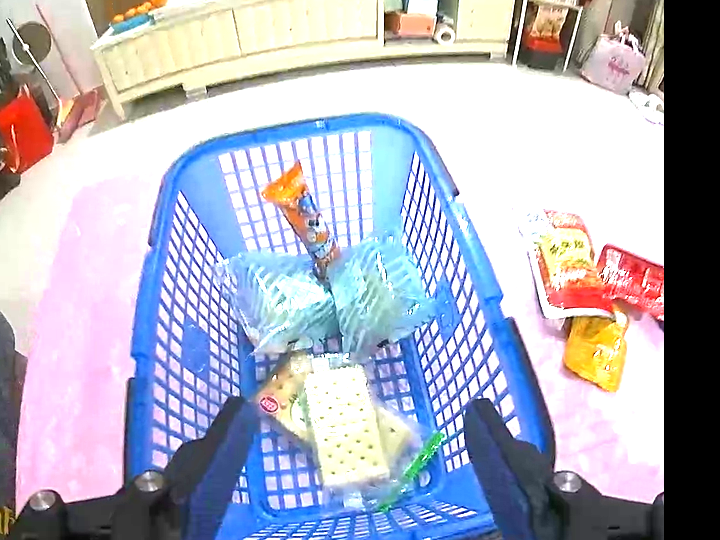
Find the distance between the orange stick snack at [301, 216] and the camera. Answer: 29.1 cm, roughly.
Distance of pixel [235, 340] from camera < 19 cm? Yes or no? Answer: No.
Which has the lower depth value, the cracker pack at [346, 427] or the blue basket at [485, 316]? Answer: Going with the blue basket.
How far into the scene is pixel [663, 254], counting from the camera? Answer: Approximately 32.6 cm.
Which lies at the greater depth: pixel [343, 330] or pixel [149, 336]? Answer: Probably pixel [343, 330].
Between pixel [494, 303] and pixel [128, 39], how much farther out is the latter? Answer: Around 99.7 cm deeper.
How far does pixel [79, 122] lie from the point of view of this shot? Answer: Approximately 151.9 cm.
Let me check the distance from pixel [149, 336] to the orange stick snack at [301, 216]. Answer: Around 15.0 cm, point to point.
